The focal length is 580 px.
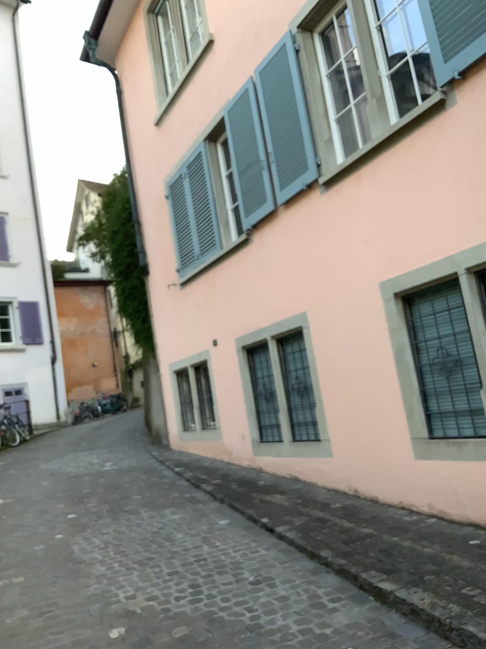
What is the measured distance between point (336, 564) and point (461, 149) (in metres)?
2.83

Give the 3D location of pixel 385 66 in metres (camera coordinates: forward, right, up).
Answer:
(4.50, 1.10, 1.99)

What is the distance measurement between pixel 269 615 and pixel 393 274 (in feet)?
8.43

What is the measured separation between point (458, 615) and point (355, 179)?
331cm

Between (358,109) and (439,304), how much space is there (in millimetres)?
1779

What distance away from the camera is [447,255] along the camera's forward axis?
407 centimetres

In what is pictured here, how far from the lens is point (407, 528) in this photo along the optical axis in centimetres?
407

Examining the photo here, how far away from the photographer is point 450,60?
3.85m

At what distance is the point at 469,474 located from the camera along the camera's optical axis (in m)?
4.06

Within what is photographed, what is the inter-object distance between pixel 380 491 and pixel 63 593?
2.60m

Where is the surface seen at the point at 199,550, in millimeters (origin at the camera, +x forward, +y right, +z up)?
(4340, -327, -1677)

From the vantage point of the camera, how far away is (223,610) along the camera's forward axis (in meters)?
3.35

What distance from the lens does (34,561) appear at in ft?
14.4

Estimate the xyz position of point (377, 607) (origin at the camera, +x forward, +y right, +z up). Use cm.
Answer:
(319, 73, -154)

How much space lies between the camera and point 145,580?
12.7ft

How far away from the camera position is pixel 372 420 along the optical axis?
4954 mm

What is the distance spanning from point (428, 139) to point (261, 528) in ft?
10.6

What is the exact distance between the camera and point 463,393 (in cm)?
413
